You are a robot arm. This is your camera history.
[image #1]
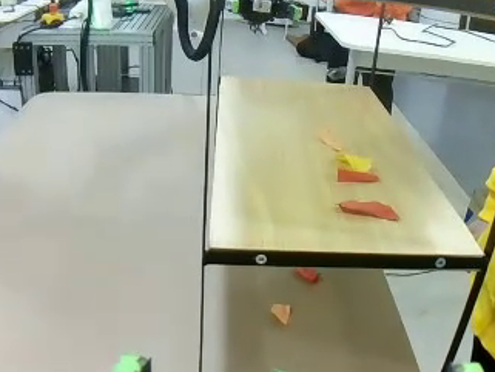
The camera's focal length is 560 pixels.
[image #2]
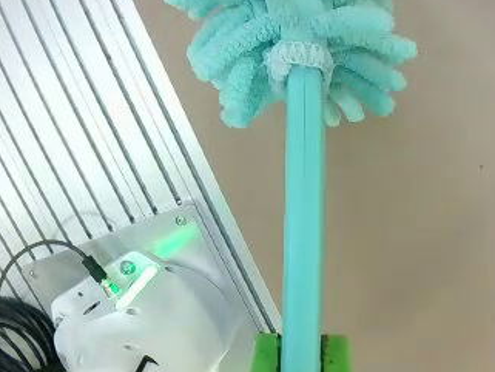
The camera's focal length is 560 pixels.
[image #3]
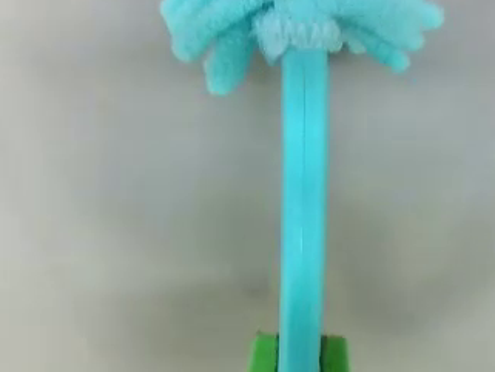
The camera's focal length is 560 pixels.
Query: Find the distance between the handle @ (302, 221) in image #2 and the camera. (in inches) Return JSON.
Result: {"value_in": 5.6}
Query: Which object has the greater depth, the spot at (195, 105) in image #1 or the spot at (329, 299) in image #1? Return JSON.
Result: {"value": "spot at (195, 105) in image #1"}
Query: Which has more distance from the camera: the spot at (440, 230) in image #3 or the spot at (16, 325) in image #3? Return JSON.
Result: {"value": "spot at (16, 325) in image #3"}
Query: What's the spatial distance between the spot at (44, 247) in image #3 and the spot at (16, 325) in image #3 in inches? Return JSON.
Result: {"value_in": 1.6}
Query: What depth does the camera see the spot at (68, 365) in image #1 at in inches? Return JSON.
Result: {"value_in": 19.2}
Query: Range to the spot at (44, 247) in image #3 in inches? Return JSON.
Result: {"value_in": 8.5}
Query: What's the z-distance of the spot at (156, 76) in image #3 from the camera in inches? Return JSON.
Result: {"value_in": 7.8}
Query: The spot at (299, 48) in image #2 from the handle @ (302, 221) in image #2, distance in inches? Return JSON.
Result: {"value_in": 1.8}
